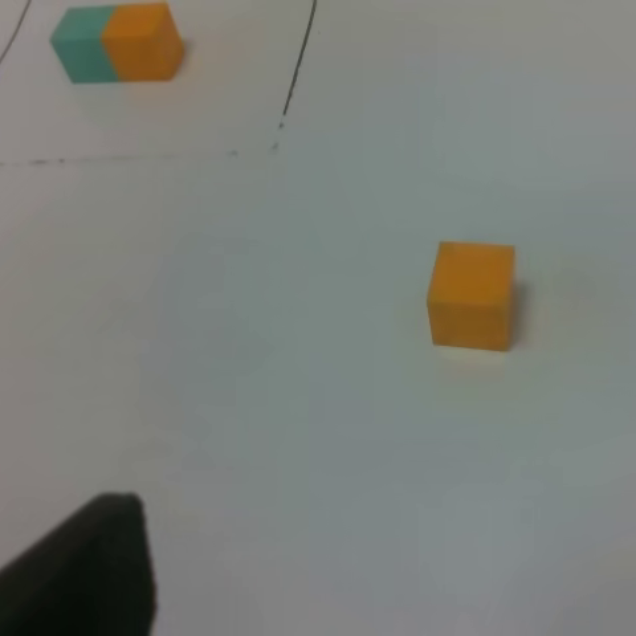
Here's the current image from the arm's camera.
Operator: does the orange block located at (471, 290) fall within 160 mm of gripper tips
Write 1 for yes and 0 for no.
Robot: 0
